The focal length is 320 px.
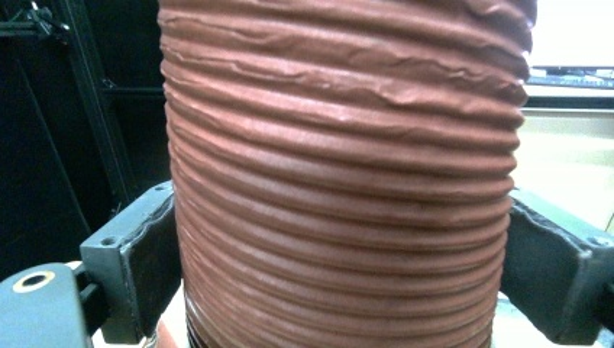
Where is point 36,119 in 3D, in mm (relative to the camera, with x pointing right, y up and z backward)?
(-947, 190, -1099)

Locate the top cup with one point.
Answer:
[348,180]

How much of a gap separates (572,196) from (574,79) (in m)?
0.533

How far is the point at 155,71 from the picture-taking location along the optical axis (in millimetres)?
1234

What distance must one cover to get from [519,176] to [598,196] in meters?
0.343

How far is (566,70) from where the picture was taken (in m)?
1.472

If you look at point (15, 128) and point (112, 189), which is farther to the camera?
point (112, 189)

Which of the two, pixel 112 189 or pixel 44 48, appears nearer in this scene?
pixel 44 48

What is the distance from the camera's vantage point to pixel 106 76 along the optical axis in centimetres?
124.5

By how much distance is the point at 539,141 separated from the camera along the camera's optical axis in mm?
1370

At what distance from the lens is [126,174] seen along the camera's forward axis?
1.380 metres

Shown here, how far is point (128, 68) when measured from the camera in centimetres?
123.2

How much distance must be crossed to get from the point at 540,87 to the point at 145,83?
1.653 meters

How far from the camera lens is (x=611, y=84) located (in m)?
1.278

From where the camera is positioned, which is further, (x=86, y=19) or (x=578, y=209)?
(x=578, y=209)

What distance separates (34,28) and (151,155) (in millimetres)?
566

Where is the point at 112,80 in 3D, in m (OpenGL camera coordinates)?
(-0.777, 0.373, -1.252)

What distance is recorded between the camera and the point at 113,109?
129.1 centimetres
